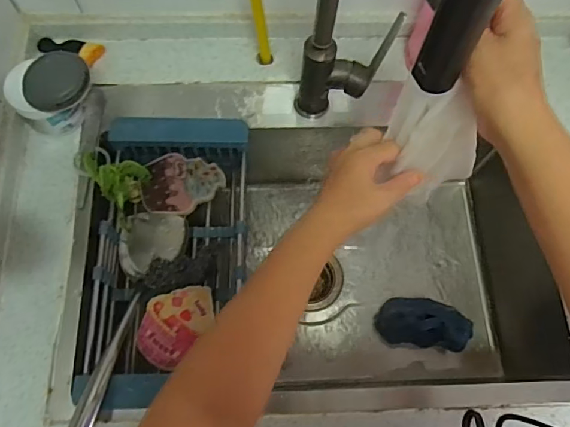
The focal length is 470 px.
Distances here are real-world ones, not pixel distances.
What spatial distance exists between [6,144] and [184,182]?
0.234 meters

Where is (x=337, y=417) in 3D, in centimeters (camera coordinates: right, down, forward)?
(6.1, 23.7, 54.8)

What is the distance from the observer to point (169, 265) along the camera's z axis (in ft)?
2.134

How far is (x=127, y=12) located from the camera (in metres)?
0.691

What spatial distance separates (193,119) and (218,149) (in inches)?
2.18

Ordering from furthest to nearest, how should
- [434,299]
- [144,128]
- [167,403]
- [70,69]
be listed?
[434,299] > [144,128] > [70,69] > [167,403]

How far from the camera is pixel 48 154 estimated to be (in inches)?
25.46

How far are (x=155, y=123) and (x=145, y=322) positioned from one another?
27.6 centimetres

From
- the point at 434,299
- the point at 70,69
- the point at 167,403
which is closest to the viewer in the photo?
the point at 167,403

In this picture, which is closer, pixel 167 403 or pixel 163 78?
pixel 167 403

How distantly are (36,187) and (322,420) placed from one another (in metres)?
0.473

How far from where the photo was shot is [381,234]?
823mm

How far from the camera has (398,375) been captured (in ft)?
2.504

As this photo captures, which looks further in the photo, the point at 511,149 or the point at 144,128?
the point at 144,128

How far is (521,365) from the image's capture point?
77.1 cm

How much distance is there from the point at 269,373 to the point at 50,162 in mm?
452

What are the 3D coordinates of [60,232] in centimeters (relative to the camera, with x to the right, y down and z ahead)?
(-29.3, 2.5, 61.5)

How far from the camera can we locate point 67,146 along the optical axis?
2.158ft

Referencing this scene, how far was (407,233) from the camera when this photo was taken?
2.728 feet

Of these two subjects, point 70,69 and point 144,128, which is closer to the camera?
point 70,69

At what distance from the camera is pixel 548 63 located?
0.743 metres

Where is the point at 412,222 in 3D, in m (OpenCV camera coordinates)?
(0.227, 0.017, 0.842)
